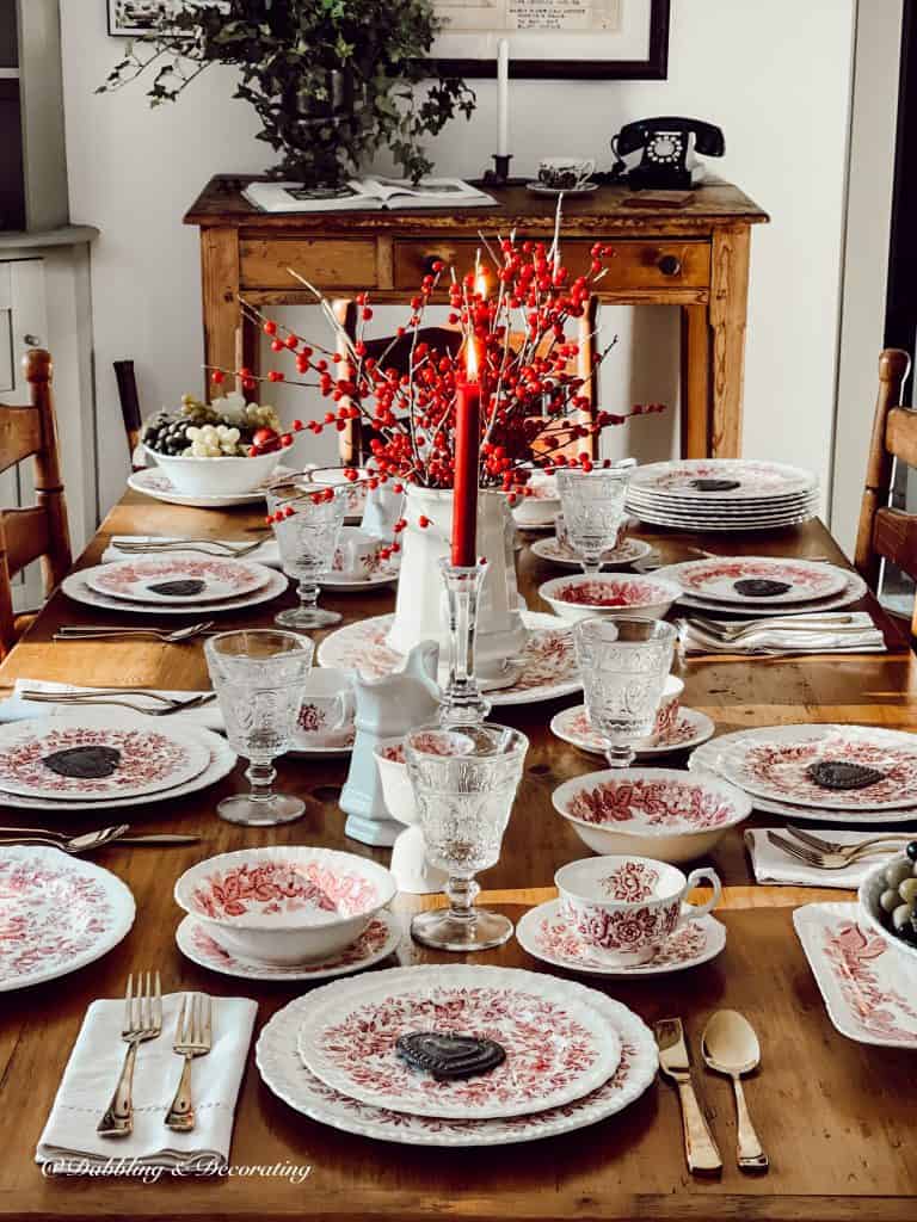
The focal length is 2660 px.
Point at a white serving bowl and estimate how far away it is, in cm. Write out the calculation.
Location: (285, 901)
Edge pixels: (177, 903), (393, 896)
Size in the image = sqrt((393 - 177)^2 + (903 - 896)^2) = 216 px
Real size: about 16.6 cm
Distance = focal length * real size / size in the image = 2660 * 16.6 / 216 = 204.4 cm
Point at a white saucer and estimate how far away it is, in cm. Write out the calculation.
Location: (319, 969)
Edge pixels: (185, 957), (393, 950)
Size in the image = sqrt((393 - 185)^2 + (957 - 950)^2) = 208 px
Real size: about 15.7 cm
Distance = focal length * real size / size in the image = 2660 * 15.7 / 208 = 200.8 cm
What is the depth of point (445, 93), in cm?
495.0
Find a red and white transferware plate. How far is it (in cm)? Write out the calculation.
Location: (450, 1129)
Edge pixels: (266, 1085), (648, 1085)
Size in the image = 648 - 266 = 382 px
Real size: about 25.7 cm
Distance = focal length * real size / size in the image = 2660 * 25.7 / 382 = 179.0 cm
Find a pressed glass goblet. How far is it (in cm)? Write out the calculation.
Location: (463, 822)
Edge pixels: (461, 950), (466, 727)
Size in the image = sqrt((466 - 461)^2 + (950 - 727)^2) = 223 px
Real size: about 16.8 cm
Distance = focal length * real size / size in the image = 2660 * 16.8 / 223 = 200.4 cm
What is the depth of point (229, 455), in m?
3.464
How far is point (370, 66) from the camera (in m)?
4.729
